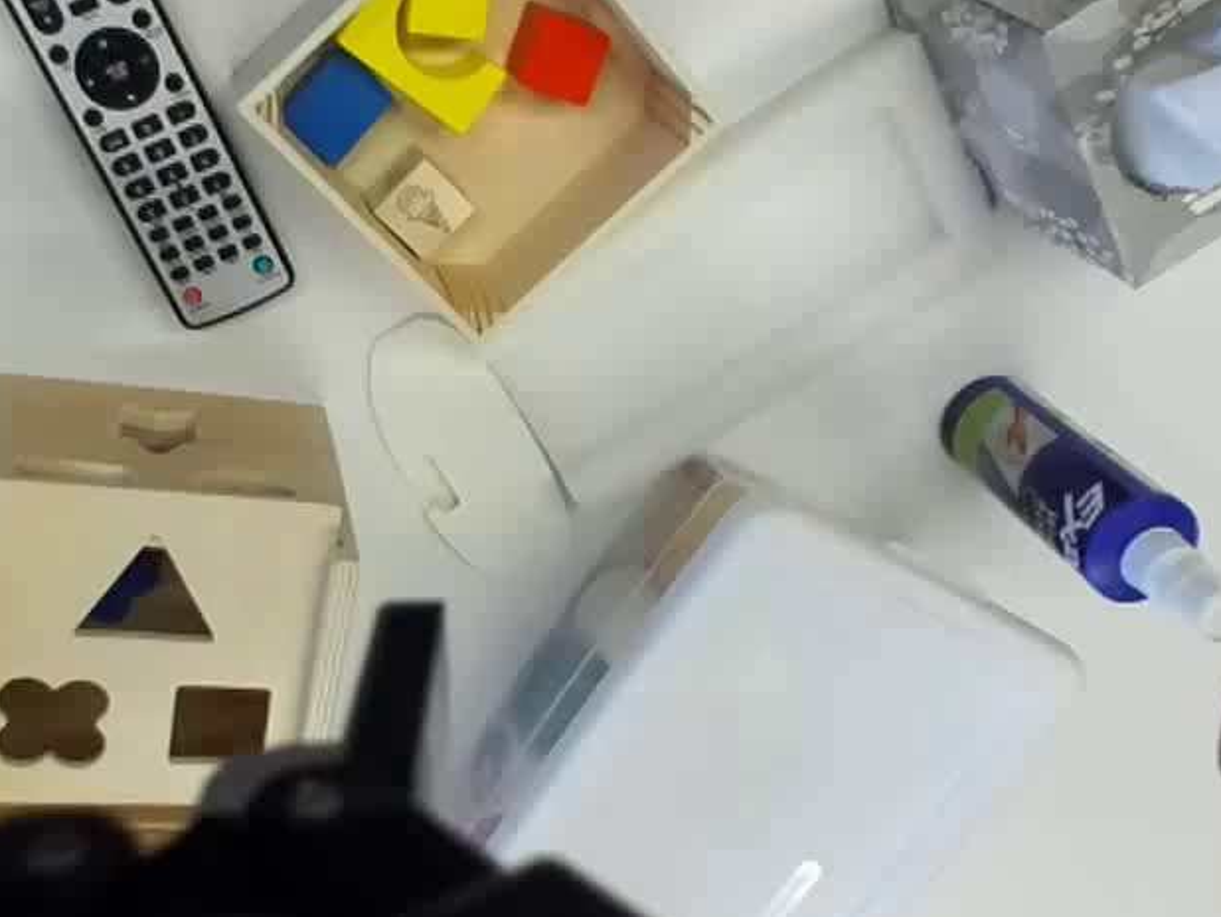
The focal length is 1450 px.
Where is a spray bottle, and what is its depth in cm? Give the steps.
Pixel: (1065, 487)
Edges: (1063, 558), (1130, 465)
Apparent span = √((1130 − 1063)² + (558 − 465)²) = 115 px
Real span ≈ 4.8 cm
Depth = focal length × real span / apparent span = 1450 × 4.8 / 115 = 60.5 cm
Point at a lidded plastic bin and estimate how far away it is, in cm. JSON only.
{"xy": [809, 702], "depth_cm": 63.7}
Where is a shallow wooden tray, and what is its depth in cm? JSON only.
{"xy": [631, 163], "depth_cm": 58.9}
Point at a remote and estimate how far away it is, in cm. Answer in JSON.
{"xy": [103, 52], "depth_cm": 53.6}
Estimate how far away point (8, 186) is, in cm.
56.9
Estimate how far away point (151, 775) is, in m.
0.553
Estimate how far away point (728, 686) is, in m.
0.623
